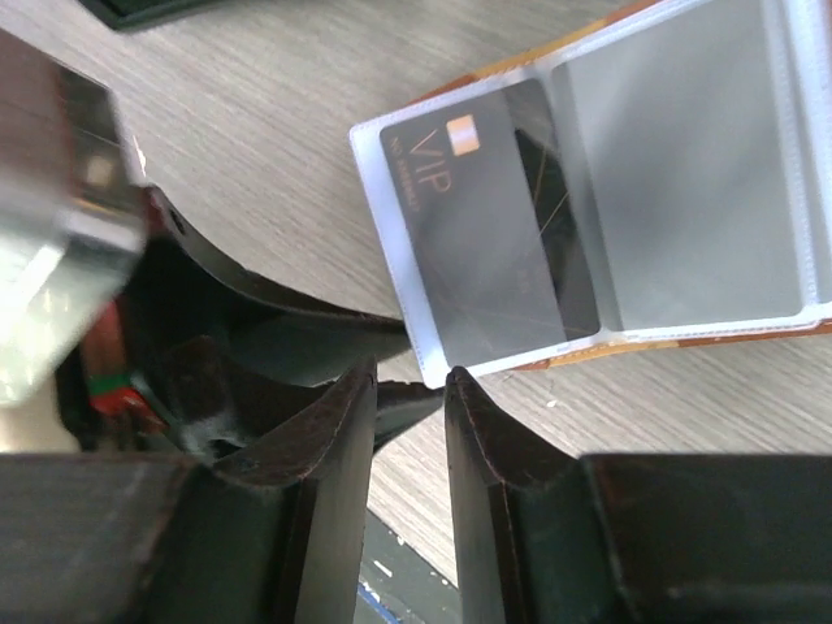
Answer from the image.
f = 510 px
left or right: which way does the card holder near (614, 191) go to reach the grey credit card marked VIP near (455, 163)?
(a) left
(b) right
Answer: (a) left
Is the grey credit card marked VIP near (455, 163) more than 0.84 inches wide?
(a) Yes
(b) No
Answer: (a) Yes
